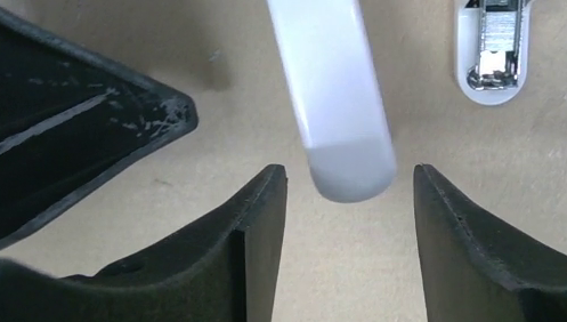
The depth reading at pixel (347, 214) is 22 cm.
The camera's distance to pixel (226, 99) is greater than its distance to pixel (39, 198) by 6 cm.
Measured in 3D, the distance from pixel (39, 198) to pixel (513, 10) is 16 cm.
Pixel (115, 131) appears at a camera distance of 16 cm.
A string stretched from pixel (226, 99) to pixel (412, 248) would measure 10 cm.
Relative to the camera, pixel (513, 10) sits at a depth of 16 cm.
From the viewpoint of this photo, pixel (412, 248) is 22 cm away.
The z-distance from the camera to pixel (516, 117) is 19 cm.
